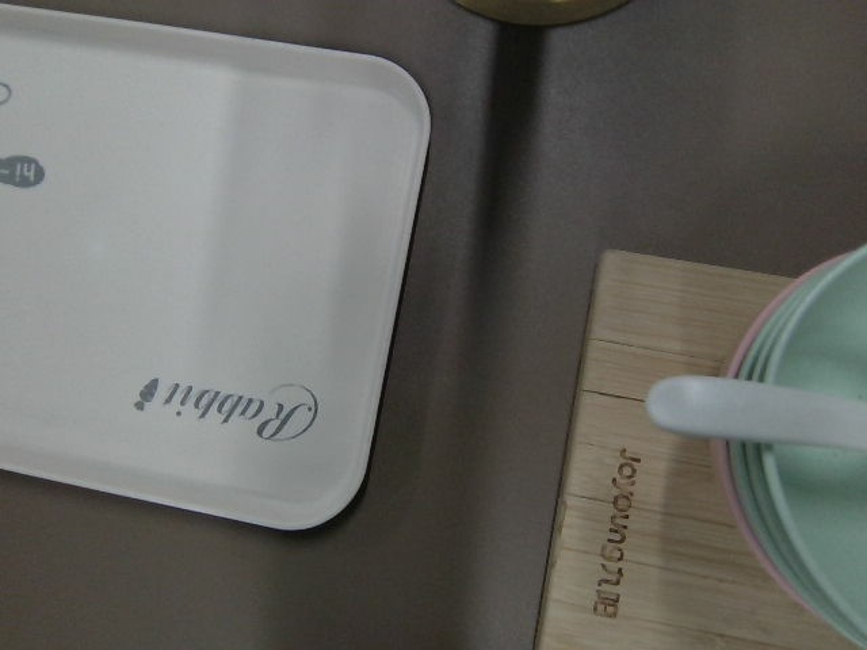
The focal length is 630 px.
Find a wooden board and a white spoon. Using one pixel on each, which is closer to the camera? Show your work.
Wooden board: at (687, 585), depth ≈ 26.1 cm
White spoon: at (699, 406), depth ≈ 16.1 cm
Depths: 16.1 < 26.1
Answer: white spoon
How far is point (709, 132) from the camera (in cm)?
28.9
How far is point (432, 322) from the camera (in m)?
0.291
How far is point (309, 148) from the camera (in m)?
0.304
